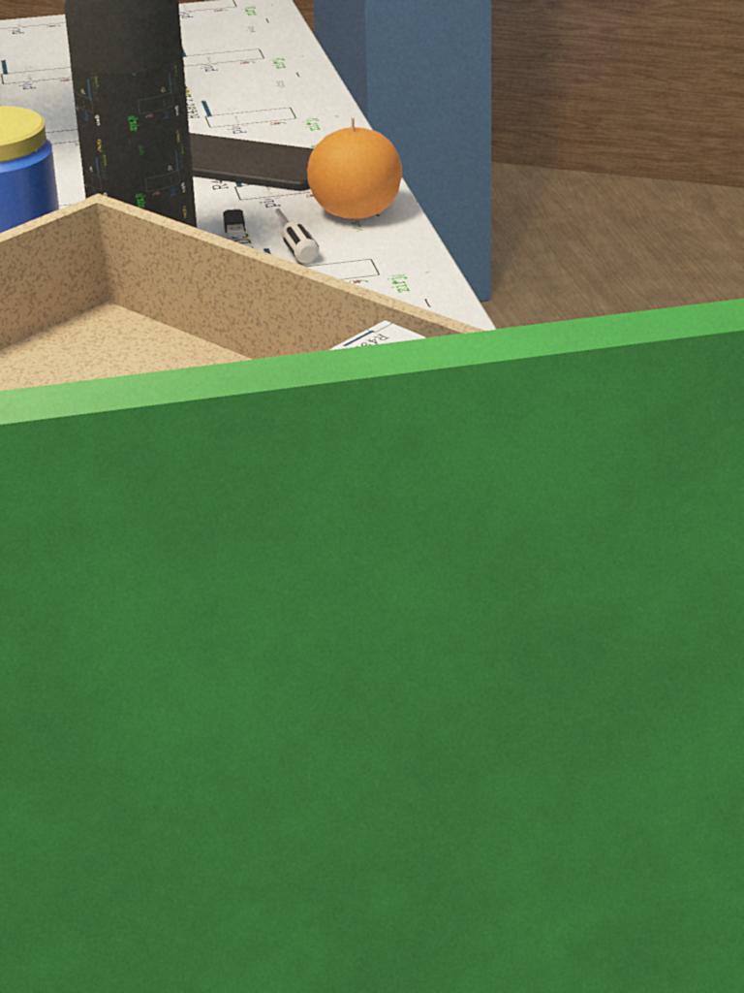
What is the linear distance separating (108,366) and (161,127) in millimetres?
178

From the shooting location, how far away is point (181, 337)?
128.0 centimetres

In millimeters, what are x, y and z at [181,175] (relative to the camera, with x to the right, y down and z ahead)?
(-130, -220, 1341)

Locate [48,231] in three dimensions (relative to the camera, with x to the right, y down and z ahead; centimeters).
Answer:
(-20.9, -17.2, 127.0)

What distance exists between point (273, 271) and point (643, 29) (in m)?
2.69

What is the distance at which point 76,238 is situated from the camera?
4.232 ft

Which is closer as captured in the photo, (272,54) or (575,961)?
(575,961)

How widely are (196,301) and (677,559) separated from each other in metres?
0.70

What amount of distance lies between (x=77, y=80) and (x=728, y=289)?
89.31 inches

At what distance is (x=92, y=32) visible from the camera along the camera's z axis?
4.181ft

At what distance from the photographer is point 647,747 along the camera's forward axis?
2.120 ft

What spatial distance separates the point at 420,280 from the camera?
1.35 metres

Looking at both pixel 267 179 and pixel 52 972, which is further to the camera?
pixel 267 179

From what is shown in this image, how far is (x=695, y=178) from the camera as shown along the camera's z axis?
12.575 ft

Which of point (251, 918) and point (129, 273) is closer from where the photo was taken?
point (251, 918)

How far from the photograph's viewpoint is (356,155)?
4.616ft

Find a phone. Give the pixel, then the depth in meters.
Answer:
[250,162], 1.530 meters

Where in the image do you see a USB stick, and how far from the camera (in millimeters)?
[233,222], 1429 millimeters

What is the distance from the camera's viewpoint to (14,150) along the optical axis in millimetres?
1340
